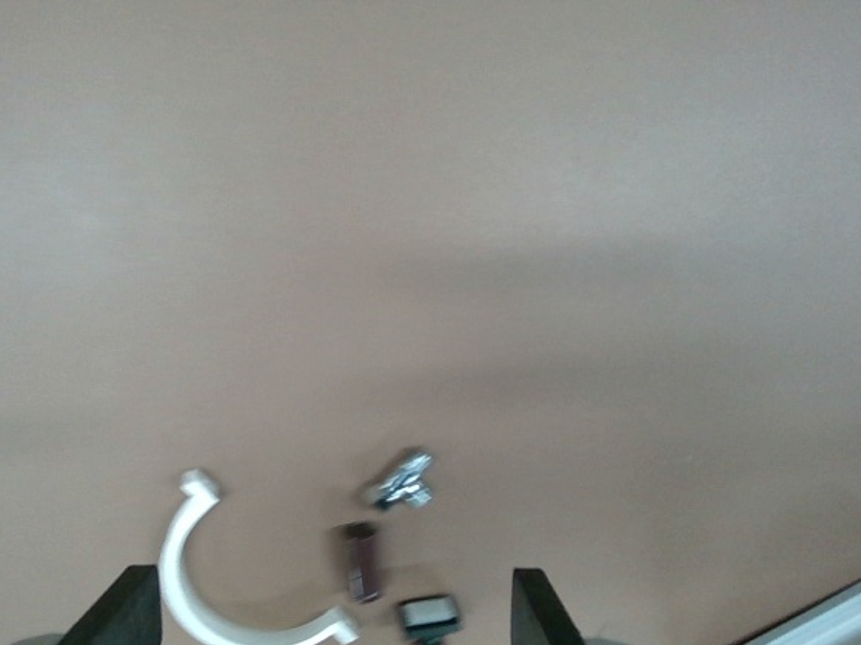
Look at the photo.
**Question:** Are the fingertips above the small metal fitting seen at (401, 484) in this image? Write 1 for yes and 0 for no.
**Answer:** 0

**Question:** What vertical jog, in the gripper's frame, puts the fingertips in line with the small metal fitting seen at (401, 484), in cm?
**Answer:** down: 5.3 cm

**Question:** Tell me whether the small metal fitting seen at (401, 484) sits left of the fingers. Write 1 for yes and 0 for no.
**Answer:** 0

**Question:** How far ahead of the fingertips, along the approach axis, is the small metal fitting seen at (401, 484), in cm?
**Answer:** roughly 31.6 cm

